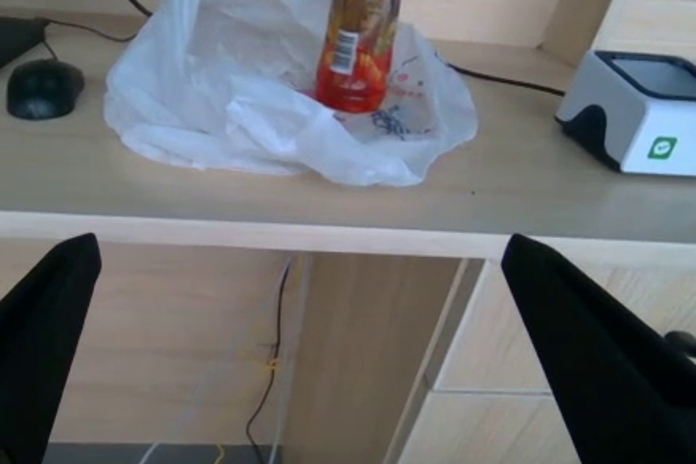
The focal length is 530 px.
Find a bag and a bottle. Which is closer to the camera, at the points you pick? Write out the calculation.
Bag: pixel (212, 107), depth ≈ 33.4 cm
Bottle: pixel (354, 67), depth ≈ 45.5 cm
Comparison: 33.4 < 45.5
Closer: bag
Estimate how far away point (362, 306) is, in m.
0.602
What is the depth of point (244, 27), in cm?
55.5
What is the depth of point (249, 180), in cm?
35.6
